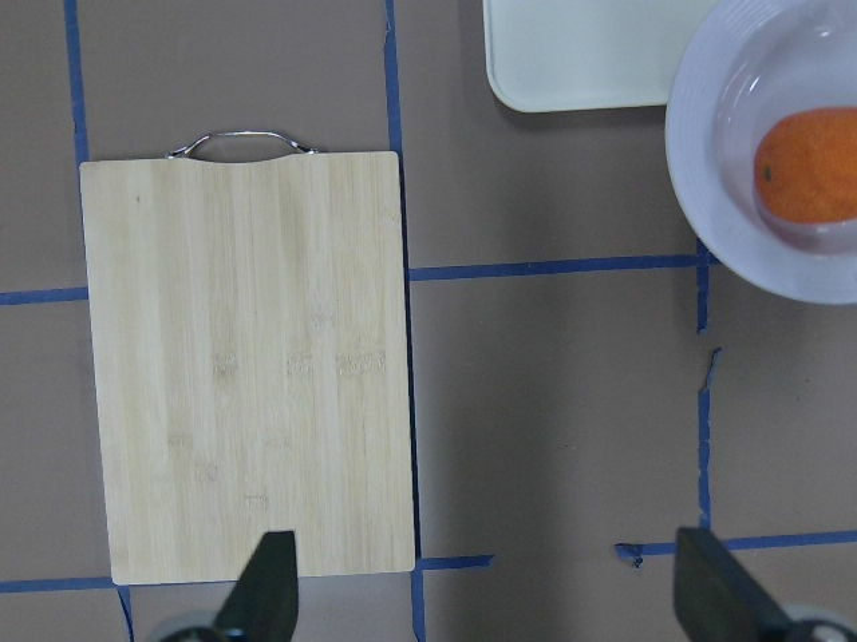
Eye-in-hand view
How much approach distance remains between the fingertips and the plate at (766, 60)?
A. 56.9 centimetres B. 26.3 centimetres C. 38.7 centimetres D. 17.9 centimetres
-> B. 26.3 centimetres
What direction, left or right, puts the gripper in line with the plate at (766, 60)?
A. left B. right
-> B. right
